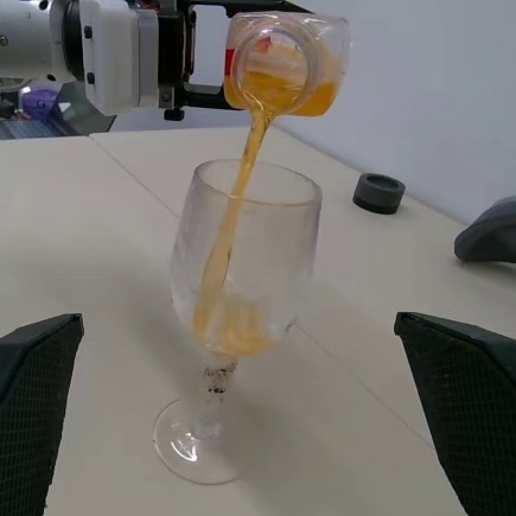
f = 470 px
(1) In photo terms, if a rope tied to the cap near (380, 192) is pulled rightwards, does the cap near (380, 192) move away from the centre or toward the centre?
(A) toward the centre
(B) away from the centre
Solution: (B)
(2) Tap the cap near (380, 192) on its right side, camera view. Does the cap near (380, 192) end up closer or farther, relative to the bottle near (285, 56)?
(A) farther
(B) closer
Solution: (B)
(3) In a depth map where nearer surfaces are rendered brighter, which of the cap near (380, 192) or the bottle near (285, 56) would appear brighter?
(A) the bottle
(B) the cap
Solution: (A)
